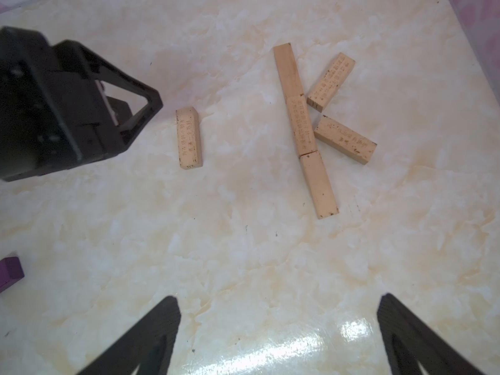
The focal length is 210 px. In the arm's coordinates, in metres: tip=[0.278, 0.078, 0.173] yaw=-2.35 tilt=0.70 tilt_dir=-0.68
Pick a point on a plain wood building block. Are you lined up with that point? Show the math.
Plain wood building block: at (188, 127)
Spot straight below the gripper: (287, 266)
Error right in the picture ≈ -0.128 m
Error up in the picture ≈ 0.163 m
Picture right, in the arm's axes = (cos(yaw), sin(yaw)) = (cos(-2.35), sin(-2.35)) = (-0.703, -0.711)
Picture up, in the arm's axes = (-sin(yaw), cos(yaw)) = (0.711, -0.703)
Move = error right · picture right + error up · picture up = -0.128 · (-0.703, -0.711) + 0.163 · (0.711, -0.703) = (0.206, -0.024) m
New position = tip + move = (0.278, 0.078) + (0.206, -0.024) = (0.484, 0.054) m
Distance to move = √(0.206² + (-0.024)²) = 0.207 m
Lined up (within 0.02 m)? 0.207 ≥ 0.02, so no
